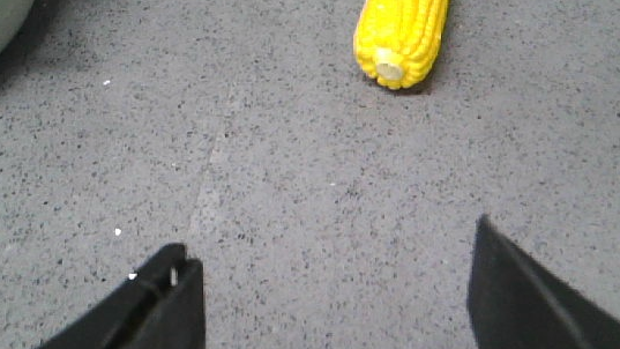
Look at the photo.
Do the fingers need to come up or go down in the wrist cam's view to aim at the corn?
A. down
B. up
B
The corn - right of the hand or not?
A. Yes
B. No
A
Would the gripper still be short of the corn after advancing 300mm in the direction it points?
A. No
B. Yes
A
